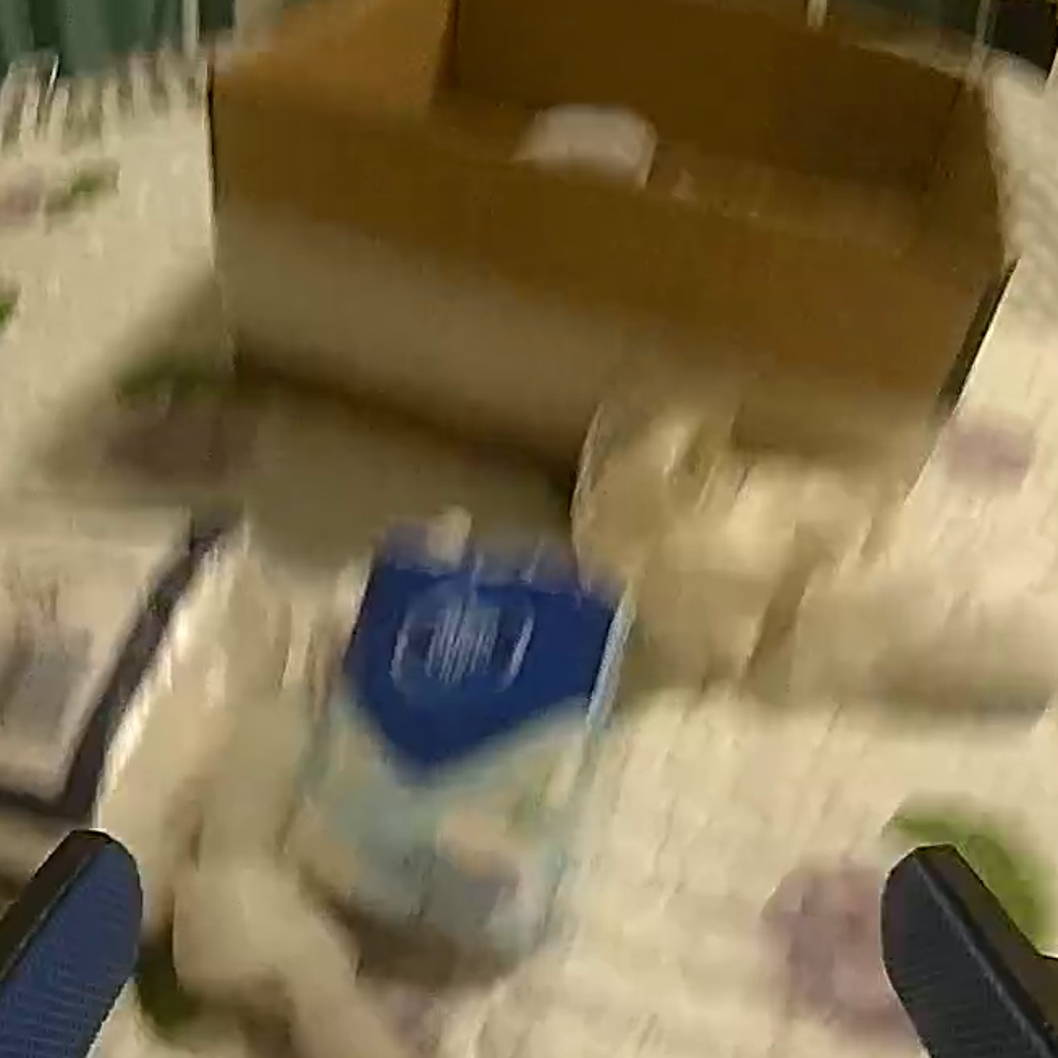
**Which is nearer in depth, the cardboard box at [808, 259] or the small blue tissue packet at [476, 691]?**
small blue tissue packet

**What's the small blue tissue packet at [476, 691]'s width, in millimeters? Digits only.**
54

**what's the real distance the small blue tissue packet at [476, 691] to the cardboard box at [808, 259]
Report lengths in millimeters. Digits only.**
125

